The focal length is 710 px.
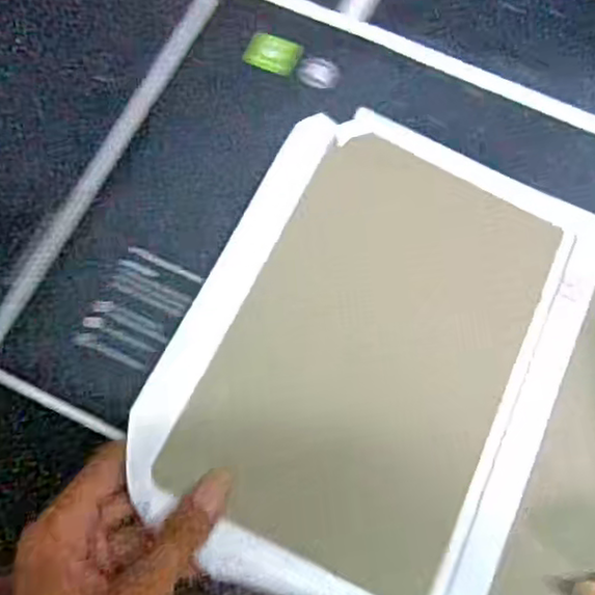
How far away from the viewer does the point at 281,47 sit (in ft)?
1.399

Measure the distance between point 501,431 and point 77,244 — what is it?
25.8cm

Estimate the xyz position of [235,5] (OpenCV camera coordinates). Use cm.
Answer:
(-4.1, -18.8, 44.5)

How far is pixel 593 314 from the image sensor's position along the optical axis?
1.273ft

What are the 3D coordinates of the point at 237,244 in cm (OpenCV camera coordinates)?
(-3.1, -2.9, 38.3)

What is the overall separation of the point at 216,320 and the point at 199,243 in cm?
7.0

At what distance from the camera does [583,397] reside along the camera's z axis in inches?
15.18

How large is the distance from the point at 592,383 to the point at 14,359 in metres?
0.315

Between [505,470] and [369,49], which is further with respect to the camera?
[369,49]

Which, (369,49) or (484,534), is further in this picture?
(369,49)

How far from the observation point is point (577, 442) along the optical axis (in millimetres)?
383

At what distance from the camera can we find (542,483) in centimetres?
38.7

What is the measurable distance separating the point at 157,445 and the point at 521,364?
0.191 metres

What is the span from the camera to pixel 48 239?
0.425m

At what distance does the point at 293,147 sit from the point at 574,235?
0.554ft

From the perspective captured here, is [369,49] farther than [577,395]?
Yes

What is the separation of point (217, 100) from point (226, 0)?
2.69 inches

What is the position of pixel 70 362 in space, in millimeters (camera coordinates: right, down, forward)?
(-122, 33, 412)

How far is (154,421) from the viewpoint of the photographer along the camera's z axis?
36.1 centimetres

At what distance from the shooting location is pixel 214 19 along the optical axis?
1.458ft

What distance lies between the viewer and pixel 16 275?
424mm
